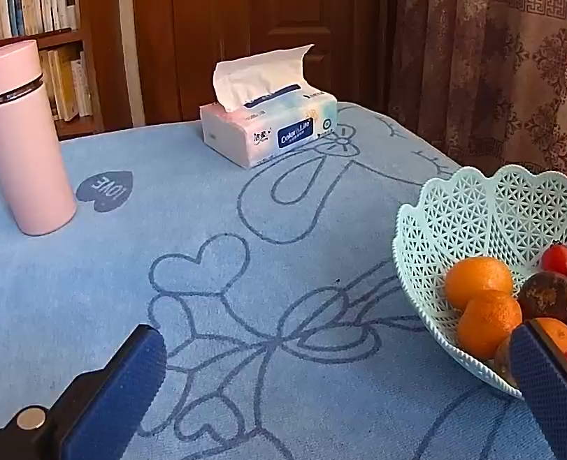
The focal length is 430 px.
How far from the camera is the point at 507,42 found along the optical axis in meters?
0.784

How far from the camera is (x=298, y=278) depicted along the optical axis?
0.294 meters

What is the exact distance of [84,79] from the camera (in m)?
1.078

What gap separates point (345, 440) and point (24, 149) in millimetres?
317

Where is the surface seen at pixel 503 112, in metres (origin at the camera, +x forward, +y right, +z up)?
(0.858, 0.495, 0.266)

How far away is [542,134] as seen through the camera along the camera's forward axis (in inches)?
31.95

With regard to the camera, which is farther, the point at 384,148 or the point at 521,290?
the point at 384,148

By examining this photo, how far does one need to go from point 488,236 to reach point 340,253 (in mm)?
113

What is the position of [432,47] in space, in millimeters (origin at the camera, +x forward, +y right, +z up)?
(864, 329, 414)

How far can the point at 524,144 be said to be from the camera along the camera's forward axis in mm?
849

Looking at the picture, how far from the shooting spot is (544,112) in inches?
31.02

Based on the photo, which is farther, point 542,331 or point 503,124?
point 503,124

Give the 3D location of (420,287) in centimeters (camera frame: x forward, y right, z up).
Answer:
(24.4, 8.1, -3.5)

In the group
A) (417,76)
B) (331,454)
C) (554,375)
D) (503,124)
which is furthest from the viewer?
(417,76)

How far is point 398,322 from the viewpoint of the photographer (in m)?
0.257

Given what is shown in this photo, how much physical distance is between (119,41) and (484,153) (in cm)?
108.9

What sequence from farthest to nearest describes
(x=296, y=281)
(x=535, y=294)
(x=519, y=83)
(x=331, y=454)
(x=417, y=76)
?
(x=417, y=76) > (x=519, y=83) > (x=296, y=281) > (x=535, y=294) > (x=331, y=454)

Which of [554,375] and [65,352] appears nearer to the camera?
[554,375]

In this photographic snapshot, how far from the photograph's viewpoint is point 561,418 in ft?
0.236

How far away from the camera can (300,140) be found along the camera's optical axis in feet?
1.489

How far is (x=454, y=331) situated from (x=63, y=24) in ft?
4.002

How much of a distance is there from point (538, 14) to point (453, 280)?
0.777 metres

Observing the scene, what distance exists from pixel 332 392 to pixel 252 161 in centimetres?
26.1
